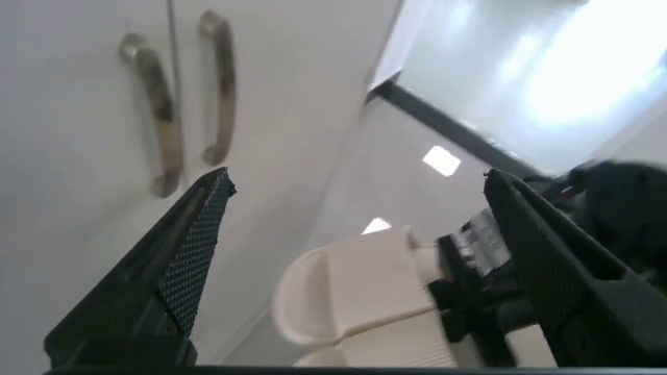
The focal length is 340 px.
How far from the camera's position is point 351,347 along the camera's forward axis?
0.245 meters

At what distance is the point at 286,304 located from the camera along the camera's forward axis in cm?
28.4

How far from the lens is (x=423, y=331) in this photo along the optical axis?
0.243 m

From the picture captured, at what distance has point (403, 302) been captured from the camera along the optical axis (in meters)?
0.265

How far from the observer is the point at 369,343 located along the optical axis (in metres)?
0.245

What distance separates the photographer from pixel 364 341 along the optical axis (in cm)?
24.8

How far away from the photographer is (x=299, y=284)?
294 mm
